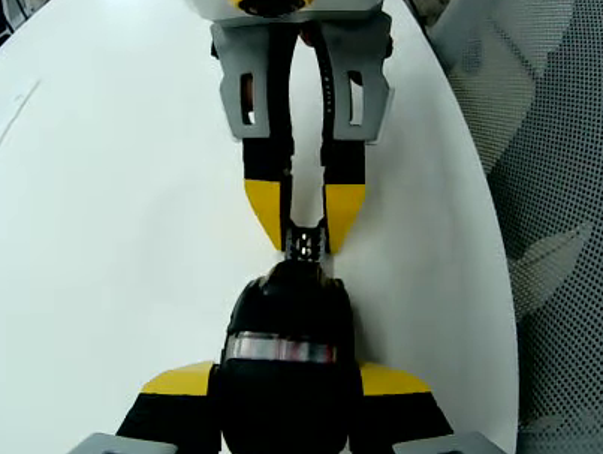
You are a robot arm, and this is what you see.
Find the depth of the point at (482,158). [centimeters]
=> Estimated at 24 cm.
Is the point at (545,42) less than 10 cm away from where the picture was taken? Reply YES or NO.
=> NO
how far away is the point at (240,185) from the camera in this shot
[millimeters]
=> About 222 mm from the camera.
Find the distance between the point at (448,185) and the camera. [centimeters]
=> Maybe 20 cm.
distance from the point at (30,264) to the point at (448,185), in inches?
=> roughly 14 in
